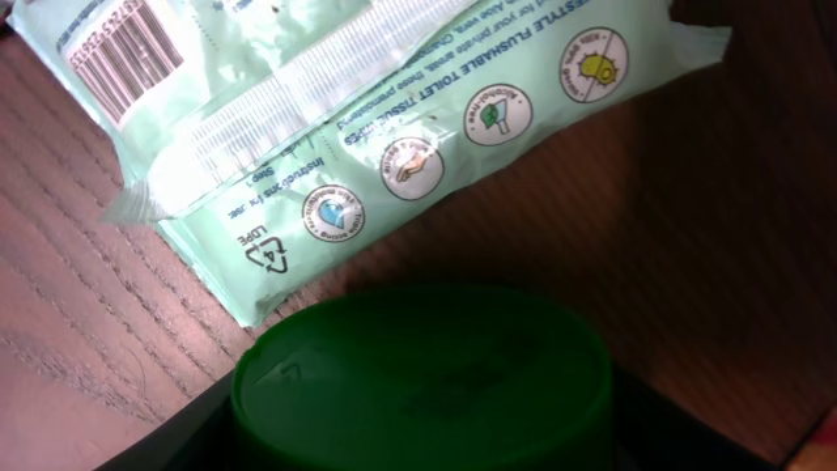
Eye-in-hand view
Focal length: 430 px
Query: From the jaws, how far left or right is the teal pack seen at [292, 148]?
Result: It comes to 0.9 inches left.
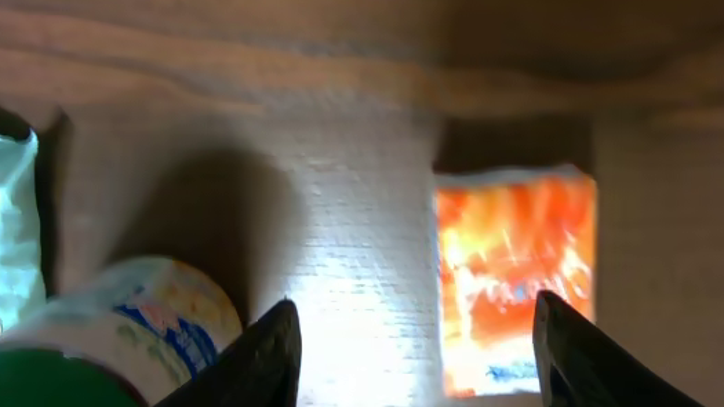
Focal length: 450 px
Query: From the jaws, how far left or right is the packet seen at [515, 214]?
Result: It comes to 1.3 inches right.
